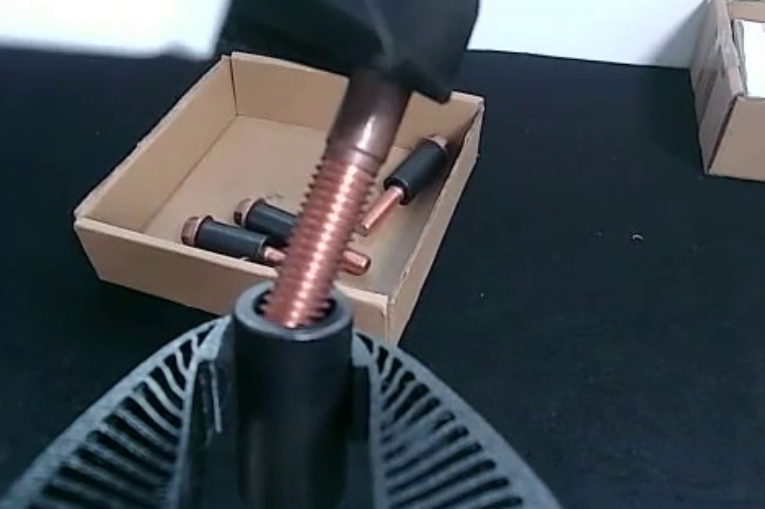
How far apart, point to point, are the copper bolt at (372, 106) and the cardboard box at (242, 137) (centimetres)?
Answer:
~34.1 cm
So how long's the copper bolt at (372, 106) (centimetres)?
Answer:
~4.2 cm
Could you estimate how far the copper bolt at (372, 106) is from the camera (centimetres)?
Answer:
~11.8 cm
